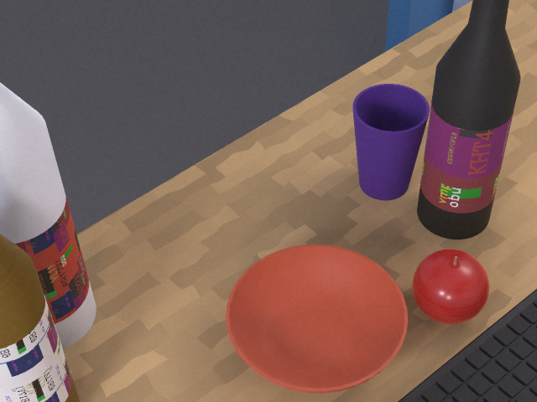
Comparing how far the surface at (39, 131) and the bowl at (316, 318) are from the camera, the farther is the bowl at (316, 318).
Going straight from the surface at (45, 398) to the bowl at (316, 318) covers 264 mm.
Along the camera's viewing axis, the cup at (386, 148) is 896 mm out.
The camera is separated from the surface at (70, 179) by 2223 mm.
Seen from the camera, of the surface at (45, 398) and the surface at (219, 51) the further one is the surface at (219, 51).
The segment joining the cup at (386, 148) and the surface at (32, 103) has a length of 1727 mm.
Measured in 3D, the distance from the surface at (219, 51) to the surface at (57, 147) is 564 mm.
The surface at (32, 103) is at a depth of 2432 mm.
